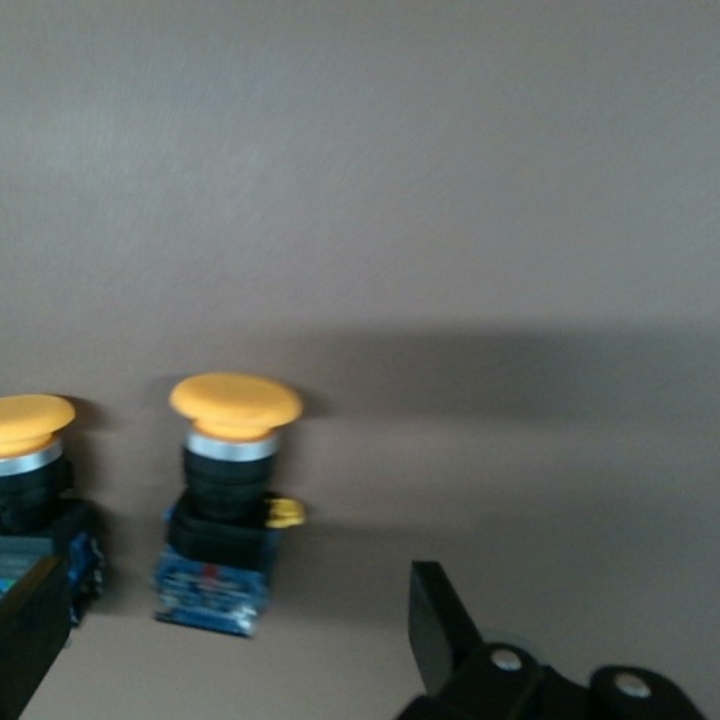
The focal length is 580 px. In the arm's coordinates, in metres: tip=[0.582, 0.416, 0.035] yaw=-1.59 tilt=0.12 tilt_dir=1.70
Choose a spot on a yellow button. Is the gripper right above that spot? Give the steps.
Yellow button: at (14, 426)
Going straight down, the gripper lands at: (253, 548)
Error right in the picture ≈ -0.074 m
Error up in the picture ≈ 0.039 m
Picture right, in the arm's axes = (cos(yaw), sin(yaw)) = (cos(-1.59), sin(-1.59)) = (-0.019, -1.000)
Picture up, in the arm's axes = (-sin(yaw), cos(yaw)) = (1.000, -0.019)
Move = error right × picture right + error up × picture up = -0.074 × (-0.019, -1.000) + 0.039 × (1.000, -0.019) = (0.040, 0.073) m
Target = tip + move = (0.582, 0.416) + (0.040, 0.073) = (0.622, 0.489) m
Length of the move = √(0.040² + 0.073²) = 0.083 m
Lined up (within 0.02 m)? 0.083 ≥ 0.02, so no
